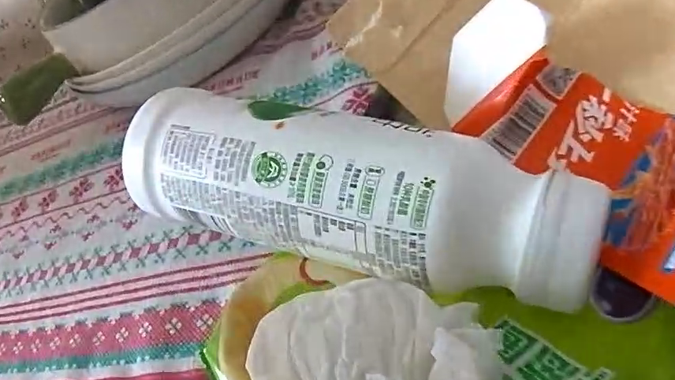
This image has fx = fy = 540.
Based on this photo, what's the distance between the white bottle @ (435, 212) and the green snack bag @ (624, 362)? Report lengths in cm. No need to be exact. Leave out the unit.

7

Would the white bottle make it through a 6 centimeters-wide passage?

Yes.

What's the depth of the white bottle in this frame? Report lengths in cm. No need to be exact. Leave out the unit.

15

